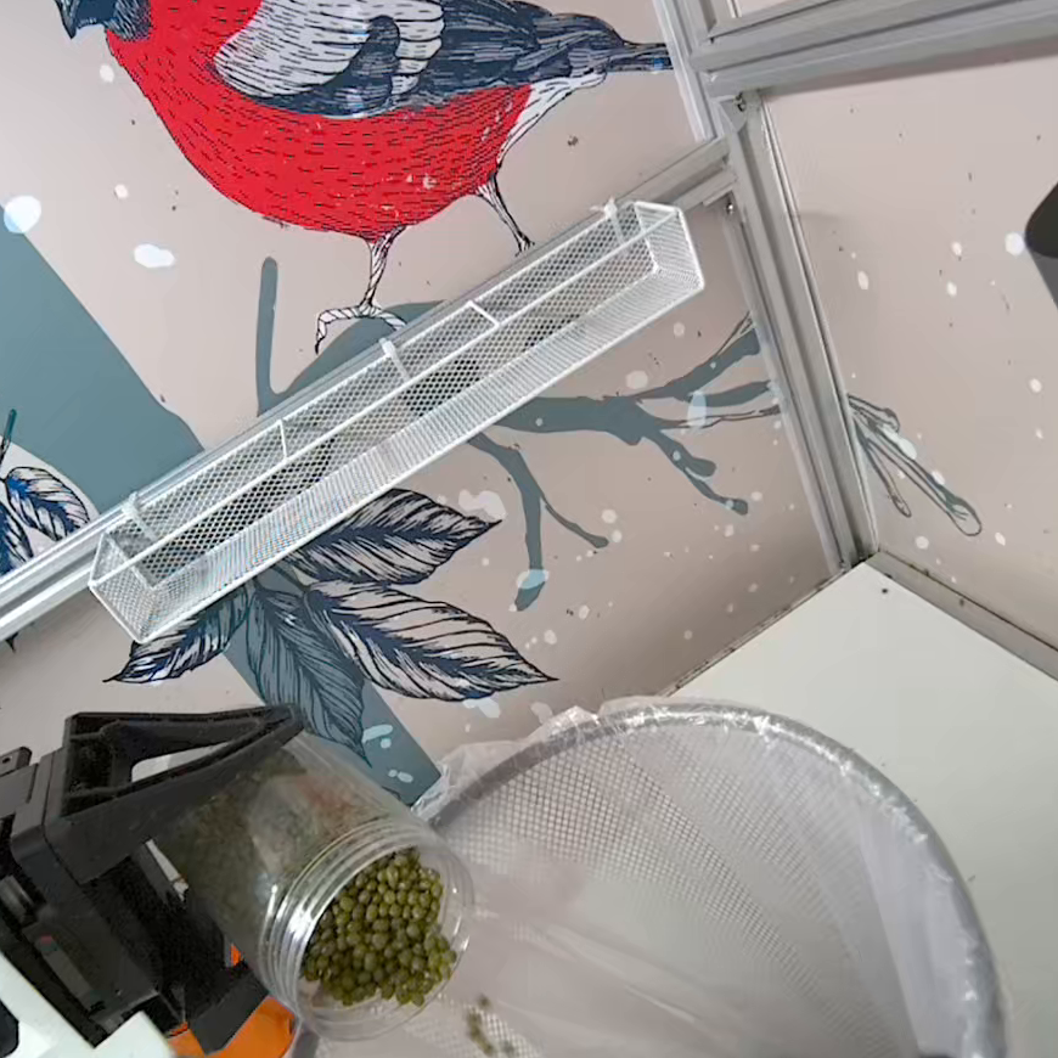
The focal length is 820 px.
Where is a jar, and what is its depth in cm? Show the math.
Location: (268, 849)
Edges: (244, 956), (417, 819)
Size in the image = √((417 − 244)² + (956 − 819)²) = 221 px
Physical size ≈ 6.2 cm
Depth = focal length × physical size ÷ size in the image = 820 × 6.2 ÷ 221 = 23.0 cm
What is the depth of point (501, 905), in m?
0.360
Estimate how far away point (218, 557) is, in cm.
56.2
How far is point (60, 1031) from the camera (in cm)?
21.6
